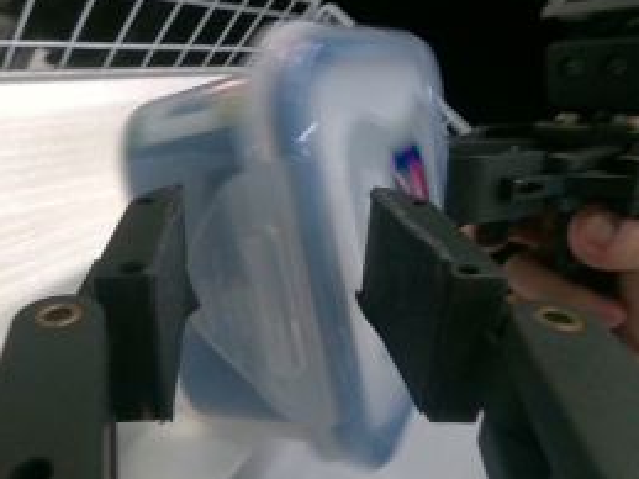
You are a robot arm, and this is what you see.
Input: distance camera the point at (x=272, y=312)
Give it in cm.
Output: 12.5 centimetres
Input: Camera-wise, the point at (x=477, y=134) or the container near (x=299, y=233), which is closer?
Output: the container near (x=299, y=233)
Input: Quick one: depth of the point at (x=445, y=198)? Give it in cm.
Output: 19.2 centimetres
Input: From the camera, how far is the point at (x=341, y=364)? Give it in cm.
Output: 12.1 centimetres
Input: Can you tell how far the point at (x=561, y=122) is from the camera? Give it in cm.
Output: 25.6 centimetres
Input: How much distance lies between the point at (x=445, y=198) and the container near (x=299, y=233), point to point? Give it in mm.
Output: 94 millimetres
